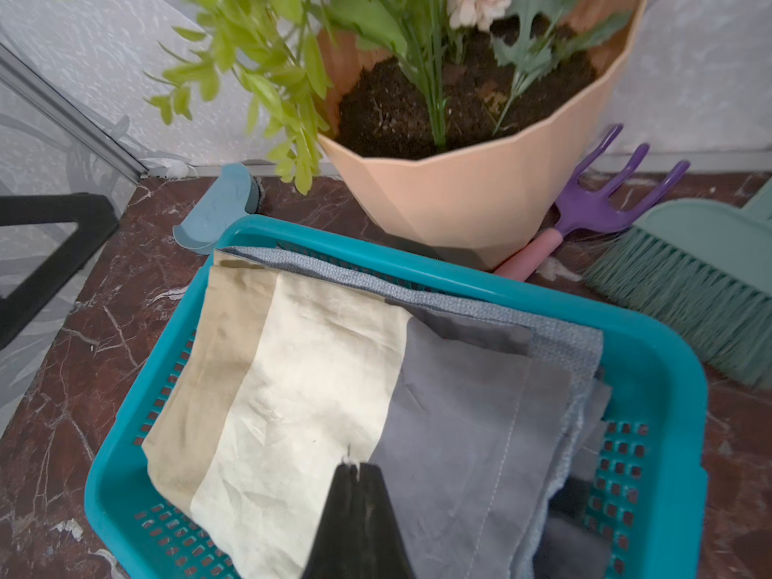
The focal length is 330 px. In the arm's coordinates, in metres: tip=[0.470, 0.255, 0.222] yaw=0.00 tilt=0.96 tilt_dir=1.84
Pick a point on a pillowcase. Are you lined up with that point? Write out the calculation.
Pillowcase: at (318, 376)
Where the gripper would land if it went straight down: (428, 469)
Error right in the image ≈ -0.073 m
Error up in the image ≈ 0.055 m
Image right, in the arm's axes = (cos(yaw), sin(yaw)) = (cos(0.00), sin(0.00)) = (1.000, 0.000)
Image up, in the arm's axes = (-sin(yaw), cos(yaw)) = (0.000, 1.000)
Move = error right × image right + error up × image up = -0.073 × (1.000, 0.000) + 0.055 × (0.000, 1.000) = (-0.073, 0.055) m
Target = tip + move = (0.470, 0.255) + (-0.073, 0.055) = (0.397, 0.310) m
Length of the move = √((-0.073)² + 0.055²) = 0.091 m
Lined up (within 0.02 m)? 0.091 ≥ 0.02, so no
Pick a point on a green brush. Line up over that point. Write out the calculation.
Green brush: at (729, 281)
Where the gripper would land if it went straight down: (428, 469)
Error right in the image ≈ 0.227 m
Error up in the image ≈ 0.122 m
Image right, in the arm's axes = (cos(yaw), sin(yaw)) = (cos(0.00), sin(0.00)) = (1.000, 0.000)
Image up, in the arm's axes = (-sin(yaw), cos(yaw)) = (0.000, 1.000)
Move = error right × image right + error up × image up = 0.227 × (1.000, 0.000) + 0.122 × (0.000, 1.000) = (0.227, 0.122) m
Target = tip + move = (0.470, 0.255) + (0.227, 0.122) = (0.697, 0.377) m
Length of the move = √(0.227² + 0.122²) = 0.258 m
Lined up already (within 0.02 m)? 0.258 ≥ 0.02, so no
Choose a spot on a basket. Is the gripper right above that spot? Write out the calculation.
Basket: at (674, 381)
Where the gripper would land if it went straight down: (428, 469)
Error right in the image ≈ 0.128 m
Error up in the image ≈ 0.038 m
Image right, in the arm's axes = (cos(yaw), sin(yaw)) = (cos(0.00), sin(0.00)) = (1.000, 0.000)
Image up, in the arm's axes = (-sin(yaw), cos(yaw)) = (0.000, 1.000)
Move = error right × image right + error up × image up = 0.128 × (1.000, 0.000) + 0.038 × (0.000, 1.000) = (0.128, 0.038) m
Target = tip + move = (0.470, 0.255) + (0.128, 0.038) = (0.598, 0.293) m
Length of the move = √(0.128² + 0.038²) = 0.134 m
Lined up (within 0.02 m)? 0.134 ≥ 0.02, so no
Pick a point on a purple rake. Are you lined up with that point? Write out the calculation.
Purple rake: at (604, 200)
Where the gripper would land if it went straight down: (428, 469)
Error right in the image ≈ 0.168 m
Error up in the image ≈ 0.209 m
Image right, in the arm's axes = (cos(yaw), sin(yaw)) = (cos(0.00), sin(0.00)) = (1.000, 0.000)
Image up, in the arm's axes = (-sin(yaw), cos(yaw)) = (0.000, 1.000)
Move = error right × image right + error up × image up = 0.168 × (1.000, 0.000) + 0.209 × (0.000, 1.000) = (0.168, 0.209) m
Target = tip + move = (0.470, 0.255) + (0.168, 0.209) = (0.638, 0.464) m
Length of the move = √(0.168² + 0.209²) = 0.268 m
Lined up (within 0.02 m)? 0.268 ≥ 0.02, so no
